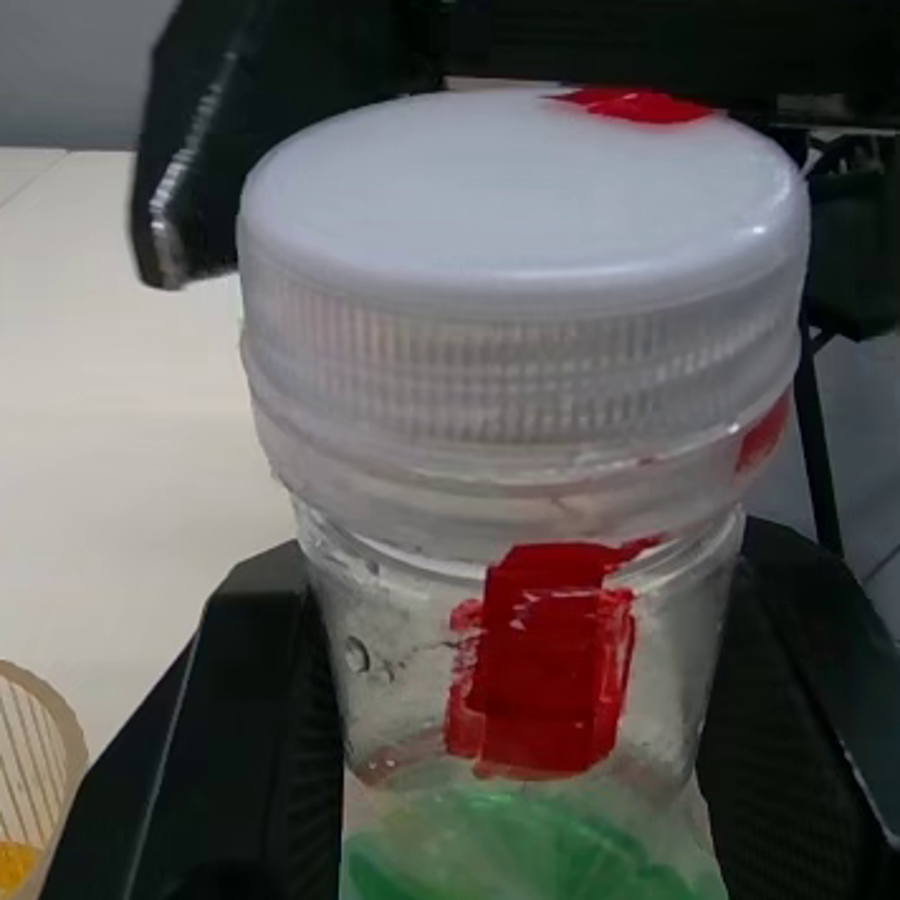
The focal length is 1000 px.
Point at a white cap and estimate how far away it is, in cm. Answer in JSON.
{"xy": [501, 281], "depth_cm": 5.2}
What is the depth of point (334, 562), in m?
0.067
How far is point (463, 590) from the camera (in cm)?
6.2
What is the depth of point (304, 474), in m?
0.063
